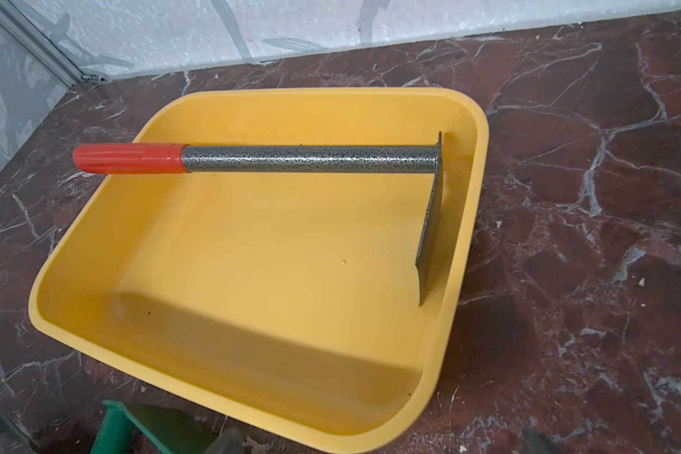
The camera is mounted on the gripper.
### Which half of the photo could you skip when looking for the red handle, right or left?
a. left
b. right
b.

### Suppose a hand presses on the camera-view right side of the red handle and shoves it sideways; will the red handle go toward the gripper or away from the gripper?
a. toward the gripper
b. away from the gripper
b.

